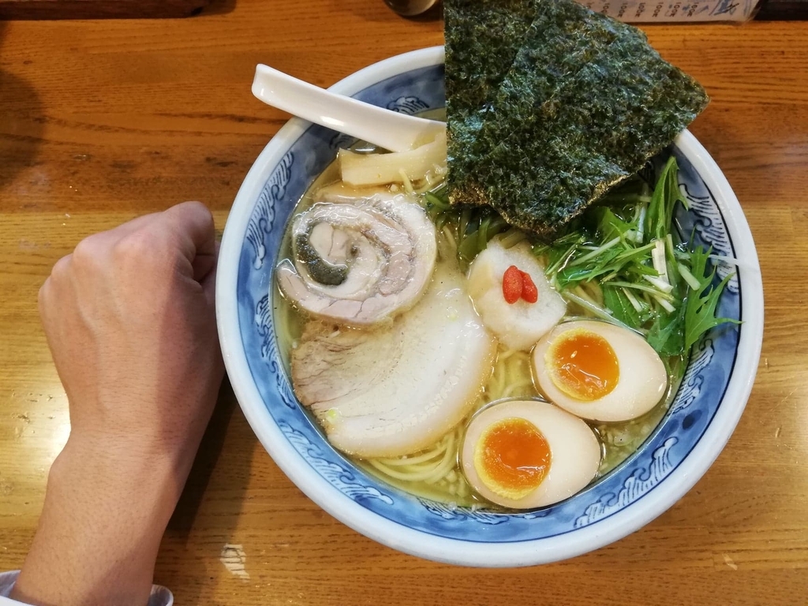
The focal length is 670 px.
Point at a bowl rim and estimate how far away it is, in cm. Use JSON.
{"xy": [462, 547], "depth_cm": 22.9}
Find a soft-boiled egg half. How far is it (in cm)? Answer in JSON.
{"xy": [529, 453], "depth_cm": 26.6}
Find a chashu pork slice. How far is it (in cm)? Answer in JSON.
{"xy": [397, 373], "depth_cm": 29.1}
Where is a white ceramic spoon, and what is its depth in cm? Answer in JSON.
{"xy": [342, 111], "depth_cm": 28.0}
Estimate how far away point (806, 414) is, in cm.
29.1
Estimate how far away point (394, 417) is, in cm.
28.2
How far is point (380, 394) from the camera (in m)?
0.287
